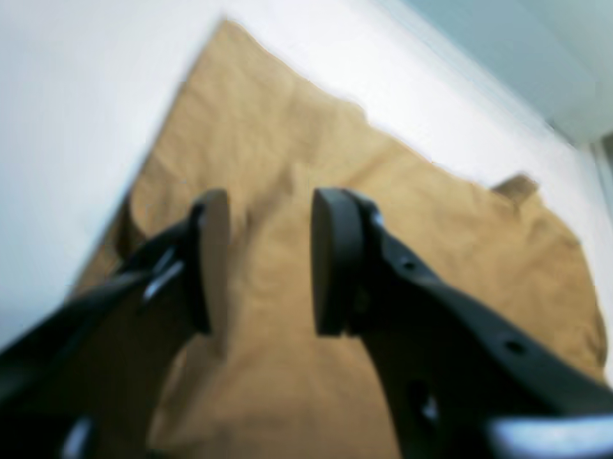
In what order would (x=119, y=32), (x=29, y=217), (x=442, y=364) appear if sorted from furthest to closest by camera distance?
(x=119, y=32)
(x=29, y=217)
(x=442, y=364)

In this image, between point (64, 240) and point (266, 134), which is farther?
point (266, 134)

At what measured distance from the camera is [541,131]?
673 mm

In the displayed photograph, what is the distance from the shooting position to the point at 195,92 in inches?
11.92

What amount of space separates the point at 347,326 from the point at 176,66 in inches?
11.79

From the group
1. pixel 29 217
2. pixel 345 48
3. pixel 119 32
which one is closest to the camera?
pixel 29 217

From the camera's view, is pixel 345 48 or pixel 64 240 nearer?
pixel 64 240

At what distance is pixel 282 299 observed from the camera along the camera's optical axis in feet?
0.882

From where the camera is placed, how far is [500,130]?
58.8 centimetres

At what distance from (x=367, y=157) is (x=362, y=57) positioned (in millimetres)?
174

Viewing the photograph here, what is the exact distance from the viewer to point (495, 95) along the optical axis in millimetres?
637

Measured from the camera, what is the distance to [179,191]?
0.256 meters

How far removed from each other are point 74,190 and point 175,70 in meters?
0.150

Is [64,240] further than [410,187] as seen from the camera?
No

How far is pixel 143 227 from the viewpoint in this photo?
0.232 m

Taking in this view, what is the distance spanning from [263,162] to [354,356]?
7.13 inches

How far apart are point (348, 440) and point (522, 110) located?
66.5 cm

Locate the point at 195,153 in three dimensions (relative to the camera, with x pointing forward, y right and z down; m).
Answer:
(0.276, -0.091, -0.062)

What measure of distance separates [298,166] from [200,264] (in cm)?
24.7

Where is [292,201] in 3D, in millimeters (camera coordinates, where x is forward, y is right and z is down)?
(304, -13, -25)

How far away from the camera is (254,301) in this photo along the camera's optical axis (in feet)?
0.837

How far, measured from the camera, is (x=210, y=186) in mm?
271

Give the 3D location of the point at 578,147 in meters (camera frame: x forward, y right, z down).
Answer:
(0.735, 0.537, -0.163)
